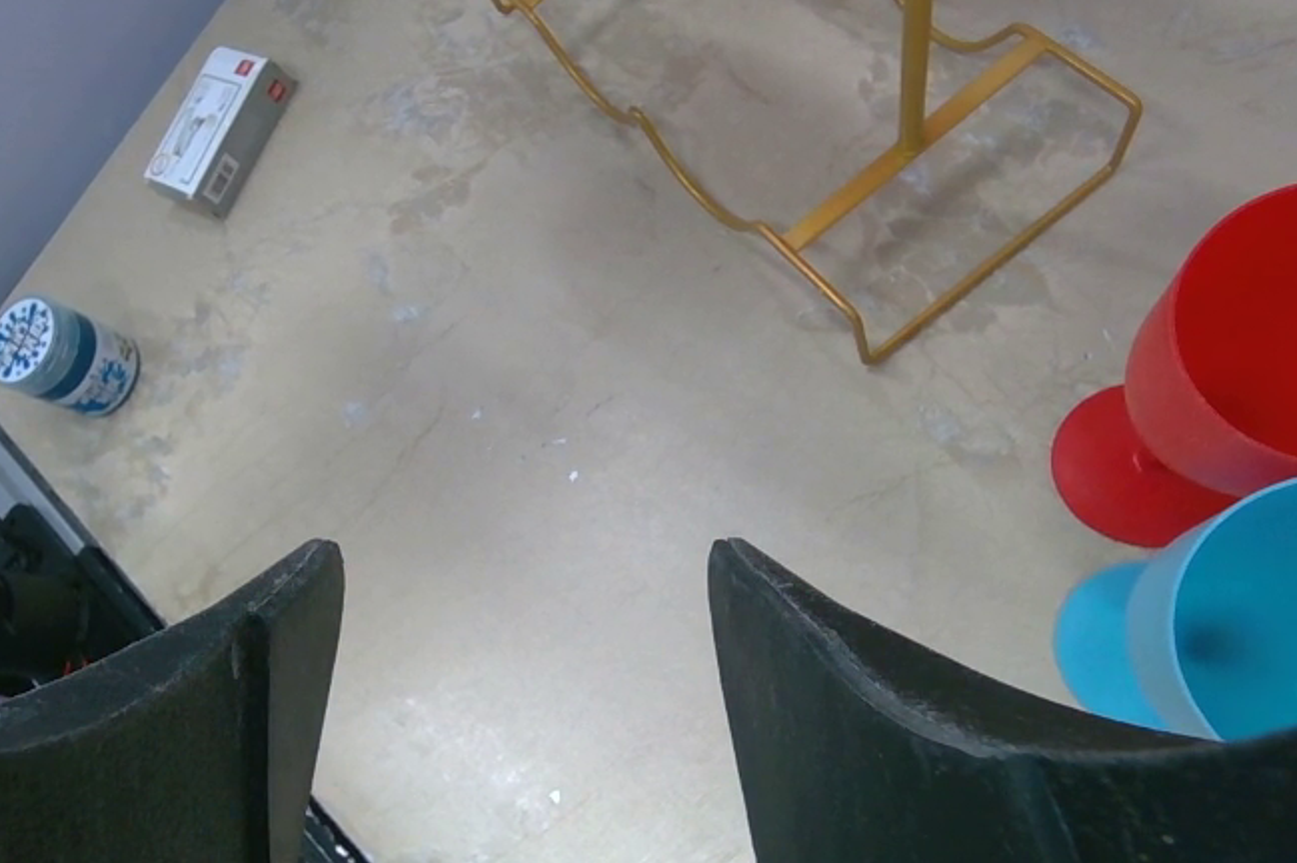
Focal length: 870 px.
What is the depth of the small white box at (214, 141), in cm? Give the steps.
True span ≈ 11.3 cm
Opposite edges: (182, 200), (261, 56)
Apparent span = √((261 − 182)² + (200 − 56)²) = 164 px
Depth = focal length × true span ÷ apparent span = 870 × 11.3 ÷ 164 = 59.9 cm
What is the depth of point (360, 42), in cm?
60.9
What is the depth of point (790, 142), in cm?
47.4
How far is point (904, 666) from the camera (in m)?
0.090
